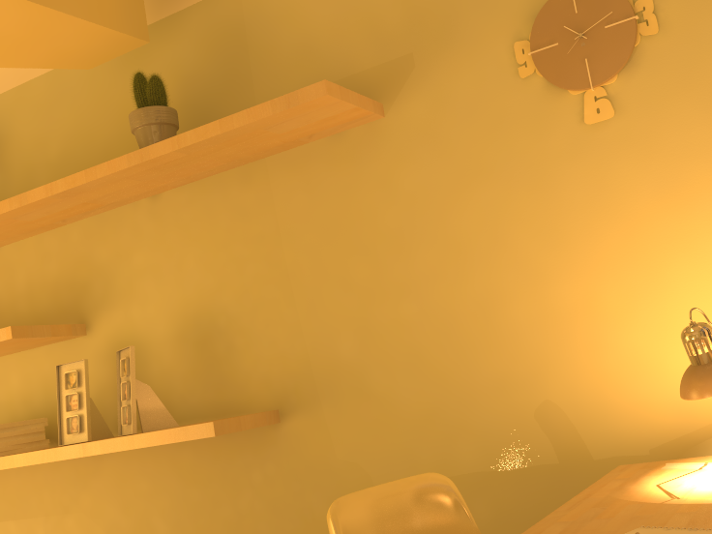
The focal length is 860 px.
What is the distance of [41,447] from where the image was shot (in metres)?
2.94

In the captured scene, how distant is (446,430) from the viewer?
2.30m

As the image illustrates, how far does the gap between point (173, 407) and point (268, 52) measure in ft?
3.82

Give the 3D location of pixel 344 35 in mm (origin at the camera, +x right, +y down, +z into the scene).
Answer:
(-31, -673, 2513)

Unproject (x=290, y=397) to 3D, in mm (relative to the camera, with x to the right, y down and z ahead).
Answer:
(-195, 389, 2565)

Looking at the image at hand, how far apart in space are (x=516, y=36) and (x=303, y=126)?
0.62 m

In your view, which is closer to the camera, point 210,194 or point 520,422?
point 520,422

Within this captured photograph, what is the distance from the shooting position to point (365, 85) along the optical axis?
247 centimetres

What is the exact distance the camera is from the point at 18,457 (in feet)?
8.90

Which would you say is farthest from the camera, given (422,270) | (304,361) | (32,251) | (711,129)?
(32,251)

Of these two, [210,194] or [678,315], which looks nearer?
[678,315]

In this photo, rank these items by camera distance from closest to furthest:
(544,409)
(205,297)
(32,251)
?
(544,409), (205,297), (32,251)

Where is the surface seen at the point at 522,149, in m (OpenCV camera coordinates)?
(0.43, -0.31, 2.22)

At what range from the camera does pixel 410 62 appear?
2399 mm

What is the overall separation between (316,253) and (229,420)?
0.54 m

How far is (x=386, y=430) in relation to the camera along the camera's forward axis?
239cm

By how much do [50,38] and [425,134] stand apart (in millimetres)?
1142

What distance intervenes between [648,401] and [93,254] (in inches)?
75.4

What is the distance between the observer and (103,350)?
2.96m

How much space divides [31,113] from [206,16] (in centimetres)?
85

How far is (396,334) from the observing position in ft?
7.84

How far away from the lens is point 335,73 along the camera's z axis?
2525 mm

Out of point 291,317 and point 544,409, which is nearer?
point 544,409
